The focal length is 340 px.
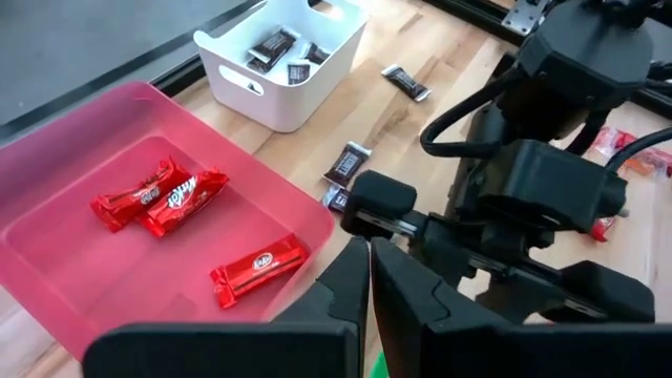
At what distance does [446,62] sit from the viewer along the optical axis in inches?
21.44

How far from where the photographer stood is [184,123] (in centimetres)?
33.6

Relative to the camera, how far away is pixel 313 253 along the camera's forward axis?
0.29 metres

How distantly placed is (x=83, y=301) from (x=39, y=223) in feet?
0.30

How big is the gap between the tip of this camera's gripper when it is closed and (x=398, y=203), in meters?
0.10

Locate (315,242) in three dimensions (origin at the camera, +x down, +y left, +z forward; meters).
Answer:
(0.047, 0.022, 0.319)

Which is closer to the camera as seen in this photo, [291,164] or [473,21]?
[291,164]

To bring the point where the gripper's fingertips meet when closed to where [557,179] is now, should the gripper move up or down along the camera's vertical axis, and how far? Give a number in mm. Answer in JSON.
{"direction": "up", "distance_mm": 25}

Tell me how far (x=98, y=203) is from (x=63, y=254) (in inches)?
2.04

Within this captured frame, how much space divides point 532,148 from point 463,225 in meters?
0.06

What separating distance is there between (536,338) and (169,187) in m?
0.35

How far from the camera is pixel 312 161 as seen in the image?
398mm

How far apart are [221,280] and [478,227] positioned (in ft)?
0.71

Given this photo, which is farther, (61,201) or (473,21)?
(473,21)

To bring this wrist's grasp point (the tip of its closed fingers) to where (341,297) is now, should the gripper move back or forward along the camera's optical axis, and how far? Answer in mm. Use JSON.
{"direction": "back", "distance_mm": 43}

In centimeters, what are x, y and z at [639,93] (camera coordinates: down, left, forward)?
(-16.2, -49.7, 55.6)

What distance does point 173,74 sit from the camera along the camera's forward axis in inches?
16.30

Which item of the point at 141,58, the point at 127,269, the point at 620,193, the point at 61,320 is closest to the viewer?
the point at 620,193

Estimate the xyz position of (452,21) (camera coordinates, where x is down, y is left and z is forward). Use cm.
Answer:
(-31.1, -20.6, 61.5)

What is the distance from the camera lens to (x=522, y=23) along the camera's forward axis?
60.5 centimetres

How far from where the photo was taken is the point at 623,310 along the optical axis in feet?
0.61

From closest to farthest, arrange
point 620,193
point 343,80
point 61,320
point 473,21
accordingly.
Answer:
1. point 620,193
2. point 61,320
3. point 343,80
4. point 473,21

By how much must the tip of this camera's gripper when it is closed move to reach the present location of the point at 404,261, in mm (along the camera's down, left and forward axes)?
(-2, -6, -24)

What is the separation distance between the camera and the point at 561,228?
0.17 meters

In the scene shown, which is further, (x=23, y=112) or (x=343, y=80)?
(x=23, y=112)

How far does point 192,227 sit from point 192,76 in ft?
0.70

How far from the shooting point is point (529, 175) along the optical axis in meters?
0.16
